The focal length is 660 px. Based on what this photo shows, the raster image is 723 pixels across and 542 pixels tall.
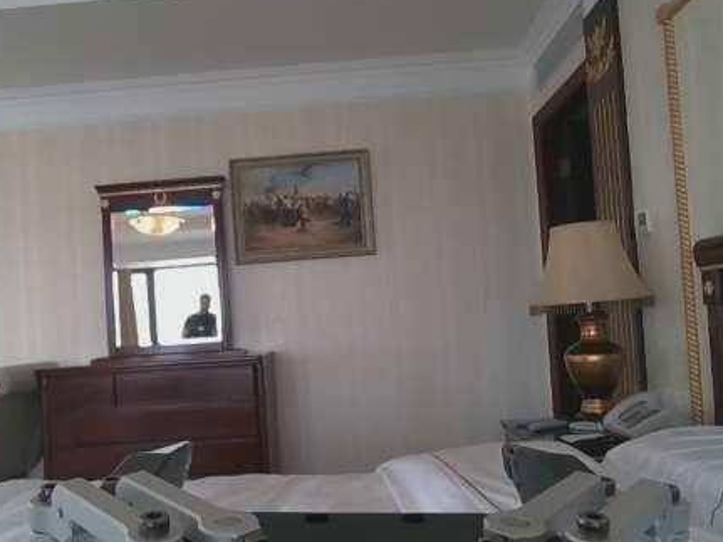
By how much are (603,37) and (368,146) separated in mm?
1425

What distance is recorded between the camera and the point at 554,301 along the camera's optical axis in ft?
7.910

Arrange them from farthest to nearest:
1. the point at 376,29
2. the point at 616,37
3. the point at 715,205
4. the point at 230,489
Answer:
the point at 376,29 > the point at 616,37 > the point at 715,205 > the point at 230,489

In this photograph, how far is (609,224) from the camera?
8.083ft

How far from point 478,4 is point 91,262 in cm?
248.6

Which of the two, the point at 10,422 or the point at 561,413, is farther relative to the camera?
the point at 561,413

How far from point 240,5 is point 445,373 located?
7.120ft

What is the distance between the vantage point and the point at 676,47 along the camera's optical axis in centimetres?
224.2

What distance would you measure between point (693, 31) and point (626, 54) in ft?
1.586

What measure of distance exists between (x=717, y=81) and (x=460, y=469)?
55.96 inches

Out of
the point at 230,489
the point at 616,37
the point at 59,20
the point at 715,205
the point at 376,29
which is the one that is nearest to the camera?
the point at 230,489

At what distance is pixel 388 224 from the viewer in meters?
3.775

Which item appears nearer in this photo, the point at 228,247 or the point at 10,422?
the point at 10,422

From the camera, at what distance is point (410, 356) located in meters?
3.716

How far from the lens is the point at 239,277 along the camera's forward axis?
372.4 centimetres

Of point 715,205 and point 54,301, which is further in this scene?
point 54,301

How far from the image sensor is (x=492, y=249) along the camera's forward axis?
12.401ft

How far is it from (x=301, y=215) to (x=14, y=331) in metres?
1.789

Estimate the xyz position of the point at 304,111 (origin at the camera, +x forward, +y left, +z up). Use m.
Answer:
(3.812, 0.332, 0.912)

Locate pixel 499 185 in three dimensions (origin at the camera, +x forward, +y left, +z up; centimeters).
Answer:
(381.1, -77.2, 48.0)

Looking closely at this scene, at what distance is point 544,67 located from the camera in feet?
11.810

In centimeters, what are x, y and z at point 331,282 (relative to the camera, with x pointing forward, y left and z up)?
(373.8, 17.5, -7.0)

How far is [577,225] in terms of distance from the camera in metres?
2.465
